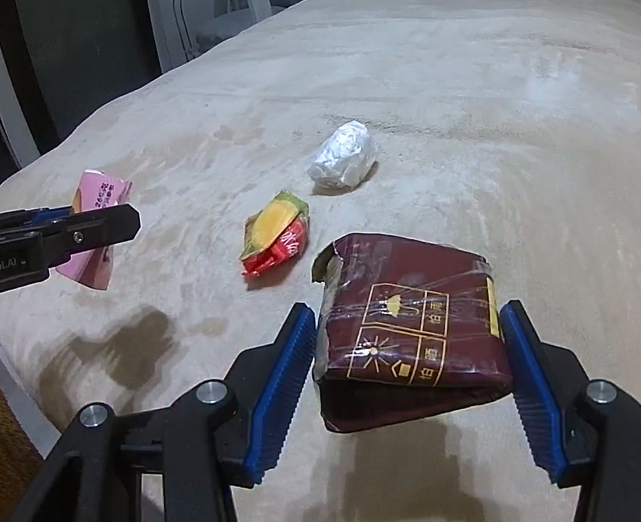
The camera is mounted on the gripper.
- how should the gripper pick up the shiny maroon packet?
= squeeze it gently from both sides so the wrapper doesn't tear or what's inside get crushed.
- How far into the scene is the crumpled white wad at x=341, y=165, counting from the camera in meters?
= 0.315
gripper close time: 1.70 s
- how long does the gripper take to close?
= 1.70 s
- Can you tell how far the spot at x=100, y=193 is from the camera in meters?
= 0.207
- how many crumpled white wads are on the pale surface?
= just one
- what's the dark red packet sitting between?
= it's between the two blue-padded gripper jaws at the bottom of the photo.
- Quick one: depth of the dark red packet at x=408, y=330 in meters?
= 0.107
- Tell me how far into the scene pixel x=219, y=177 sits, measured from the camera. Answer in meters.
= 0.392
